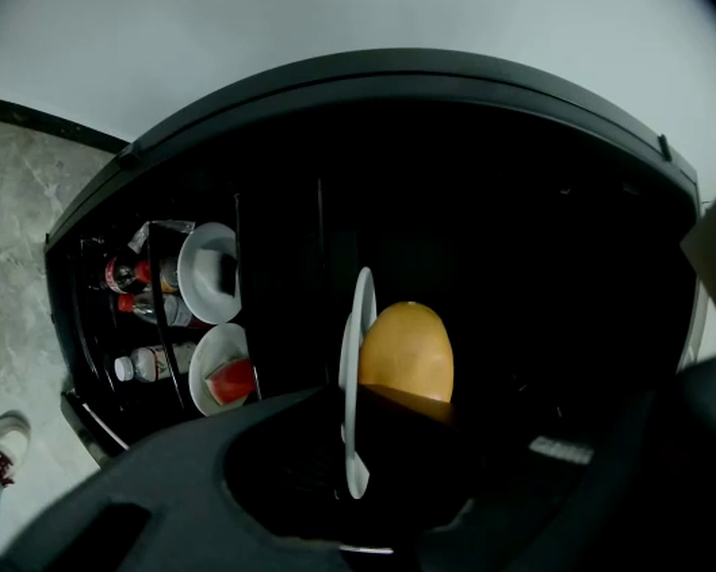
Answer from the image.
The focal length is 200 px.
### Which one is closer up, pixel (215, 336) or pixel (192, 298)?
Pixel (192, 298).

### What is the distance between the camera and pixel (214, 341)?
About 10.1 inches.

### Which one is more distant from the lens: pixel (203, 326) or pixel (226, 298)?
Pixel (203, 326).

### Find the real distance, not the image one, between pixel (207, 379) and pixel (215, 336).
About 2.6 inches.

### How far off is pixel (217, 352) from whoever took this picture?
About 10.3 inches.

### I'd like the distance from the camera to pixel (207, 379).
About 9.1 inches.

